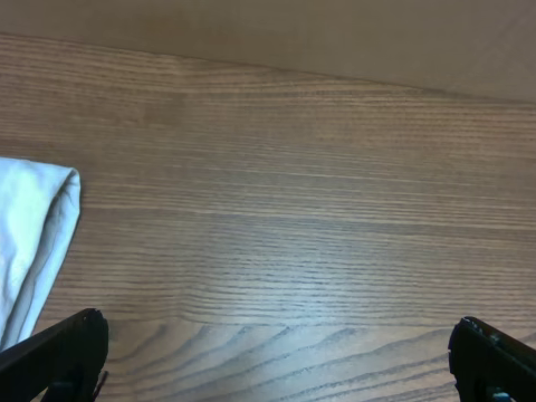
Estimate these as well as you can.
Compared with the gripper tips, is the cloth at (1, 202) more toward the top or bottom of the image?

Top

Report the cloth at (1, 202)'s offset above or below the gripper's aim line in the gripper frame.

3.0 cm down

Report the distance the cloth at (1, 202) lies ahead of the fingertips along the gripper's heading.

Approx. 13.7 cm

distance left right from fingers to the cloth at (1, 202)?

18.1 cm to the left

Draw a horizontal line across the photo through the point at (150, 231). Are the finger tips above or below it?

Below

